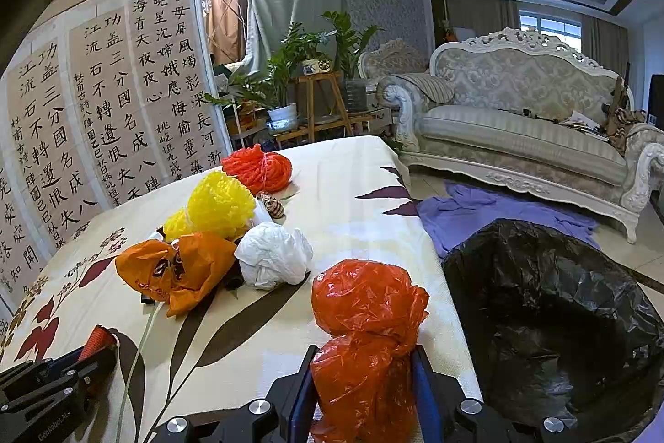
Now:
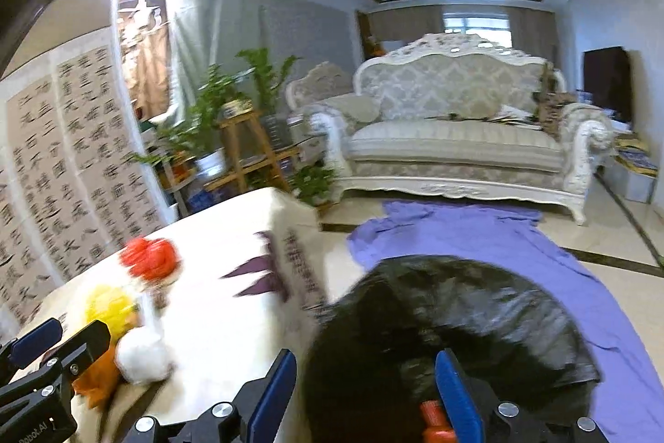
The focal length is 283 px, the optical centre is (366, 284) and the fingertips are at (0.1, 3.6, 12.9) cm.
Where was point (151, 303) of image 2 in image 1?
[266, 212]
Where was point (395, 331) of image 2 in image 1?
[492, 291]
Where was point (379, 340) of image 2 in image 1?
[483, 294]
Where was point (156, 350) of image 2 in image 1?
[299, 245]
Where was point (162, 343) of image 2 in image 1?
[305, 242]
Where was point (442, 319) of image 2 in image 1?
[545, 284]
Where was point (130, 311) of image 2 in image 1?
[253, 207]
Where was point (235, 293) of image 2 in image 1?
[383, 211]
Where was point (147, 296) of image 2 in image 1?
[261, 205]
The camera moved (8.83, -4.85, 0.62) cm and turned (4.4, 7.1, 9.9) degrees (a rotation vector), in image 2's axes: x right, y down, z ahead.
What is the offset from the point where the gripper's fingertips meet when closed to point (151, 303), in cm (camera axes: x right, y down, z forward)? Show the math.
Match in image 1: (266, 212)
Lens distortion: too large to triangulate
Depth: about 22.0 cm
Right of the camera: about -21.3 cm
Down from the camera: about 1.9 cm
From the fingertips = (right, down, depth) - fingertips = (-21.3, 1.9, 22.0) - (0.1, 3.6, 12.9) = (-21.4, -1.7, 9.1) cm
Between the fingers? no
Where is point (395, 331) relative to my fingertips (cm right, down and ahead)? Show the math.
Match in image 1: (492, 291)
Lens distortion: too large to triangulate
Depth: about 32.9 cm
Right of the camera = (x - centre x) * depth / focal length = (395 - 366) * 32.9 / 283 = 3.4 cm
Down from the camera = (y - centre y) * depth / focal length = (331 - 284) * 32.9 / 283 = 5.5 cm
From the fingertips = (right, down, depth) - fingertips = (3.4, 5.5, 32.9) - (0.1, 3.6, 12.9) = (3.3, 1.9, 20.0) cm
Between the fingers? no
